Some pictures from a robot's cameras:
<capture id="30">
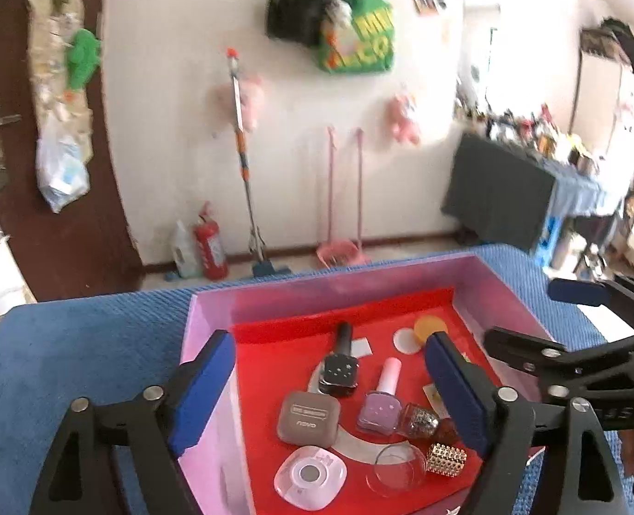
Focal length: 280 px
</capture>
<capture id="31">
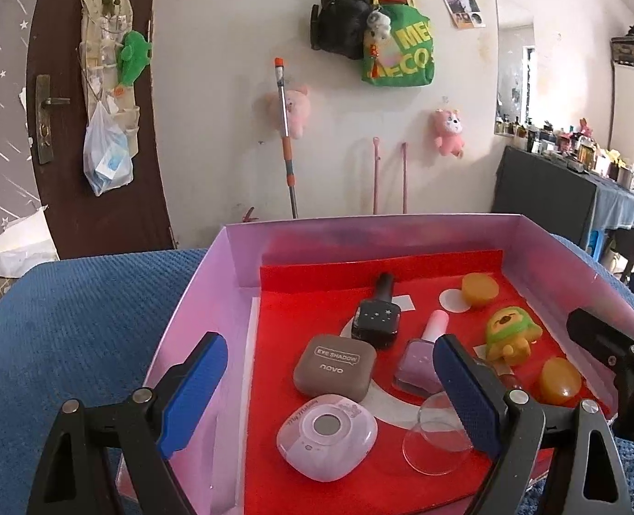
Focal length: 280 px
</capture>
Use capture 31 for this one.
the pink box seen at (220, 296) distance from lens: 21.4 centimeters
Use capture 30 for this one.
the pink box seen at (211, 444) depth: 17.9 centimeters
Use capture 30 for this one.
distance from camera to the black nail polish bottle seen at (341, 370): 23.5 centimeters
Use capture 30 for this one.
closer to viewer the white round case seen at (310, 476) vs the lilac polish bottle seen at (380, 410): the white round case
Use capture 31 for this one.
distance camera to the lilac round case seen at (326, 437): 11.9 centimeters
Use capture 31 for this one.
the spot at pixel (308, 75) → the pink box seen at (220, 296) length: 117.5 centimeters
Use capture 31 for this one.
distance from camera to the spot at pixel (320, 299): 25.0 centimeters
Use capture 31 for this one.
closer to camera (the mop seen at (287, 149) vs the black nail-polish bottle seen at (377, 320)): the black nail-polish bottle
